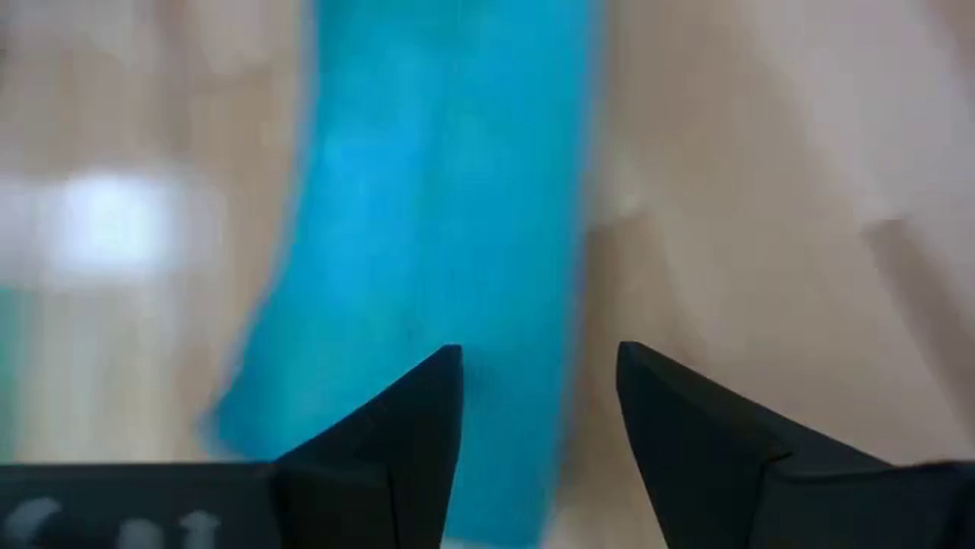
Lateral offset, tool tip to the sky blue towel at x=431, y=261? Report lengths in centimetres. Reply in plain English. Relative to the jaws, the side-to-side position of the sky blue towel at x=431, y=261 is 3.1 centimeters left.
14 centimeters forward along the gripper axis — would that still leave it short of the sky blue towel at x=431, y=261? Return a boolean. false
